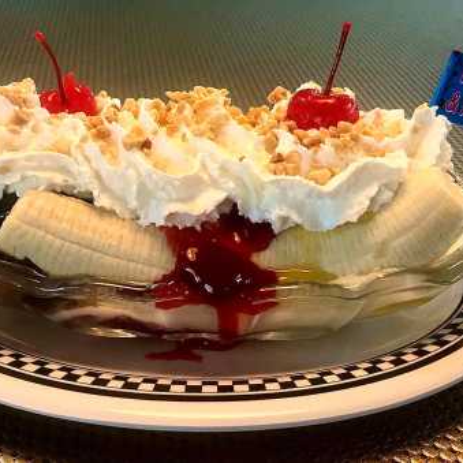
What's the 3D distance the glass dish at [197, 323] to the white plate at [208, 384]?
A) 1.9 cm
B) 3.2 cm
B
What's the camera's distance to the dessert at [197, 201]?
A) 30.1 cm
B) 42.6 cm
B
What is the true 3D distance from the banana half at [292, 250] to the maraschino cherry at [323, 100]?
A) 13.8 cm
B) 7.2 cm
B
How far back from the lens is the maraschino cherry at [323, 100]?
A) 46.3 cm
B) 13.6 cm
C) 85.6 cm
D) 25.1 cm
A
